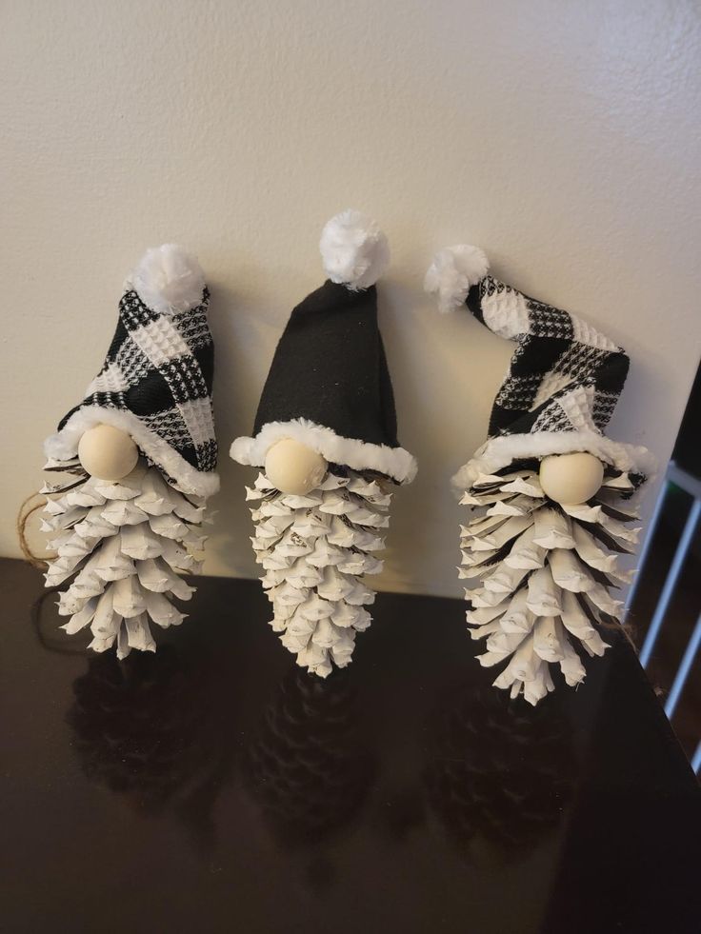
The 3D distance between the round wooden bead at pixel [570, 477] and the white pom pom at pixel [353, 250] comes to 122 millimeters.
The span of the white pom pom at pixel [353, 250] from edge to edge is 31 millimeters.
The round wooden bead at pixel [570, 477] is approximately 25 millimeters in width.
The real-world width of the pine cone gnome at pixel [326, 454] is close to 74 millimeters.
